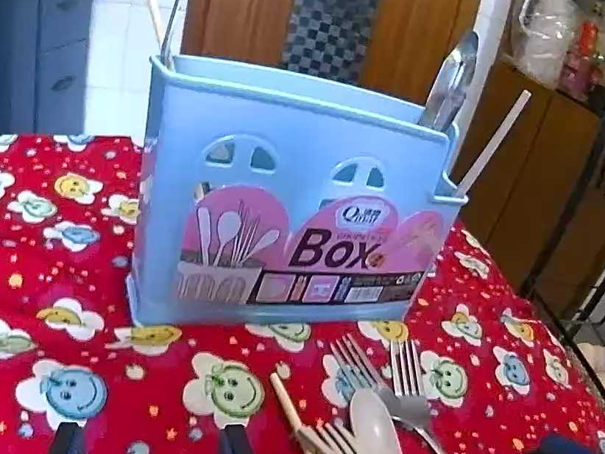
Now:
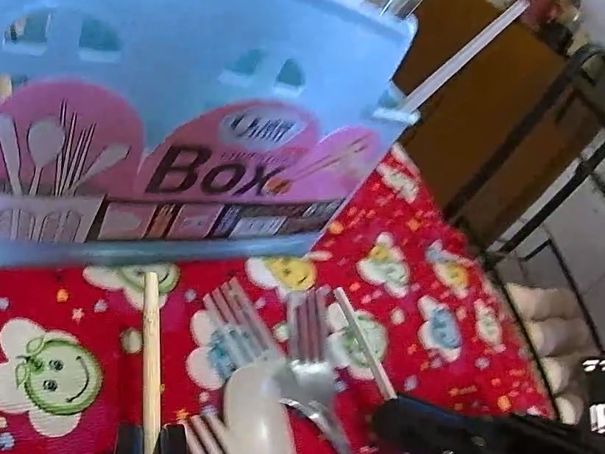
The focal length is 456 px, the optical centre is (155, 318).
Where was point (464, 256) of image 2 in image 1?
[530, 319]
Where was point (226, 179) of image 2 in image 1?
[341, 254]
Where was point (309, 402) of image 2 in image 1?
[411, 420]
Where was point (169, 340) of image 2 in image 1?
[308, 372]
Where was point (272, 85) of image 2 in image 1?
[365, 185]
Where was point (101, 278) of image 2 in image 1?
[258, 330]
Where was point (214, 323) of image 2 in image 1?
[338, 363]
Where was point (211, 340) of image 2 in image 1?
[337, 374]
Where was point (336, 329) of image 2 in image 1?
[428, 370]
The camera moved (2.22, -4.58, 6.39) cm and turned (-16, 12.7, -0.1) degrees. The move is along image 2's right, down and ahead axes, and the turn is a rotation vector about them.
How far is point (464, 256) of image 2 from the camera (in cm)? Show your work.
In image 1: (530, 319)
Lens distortion: too large to triangulate
Depth ~ 30.5 cm
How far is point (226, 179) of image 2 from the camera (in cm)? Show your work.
In image 1: (341, 254)
Lens distortion: too large to triangulate
Depth ~ 15.8 cm
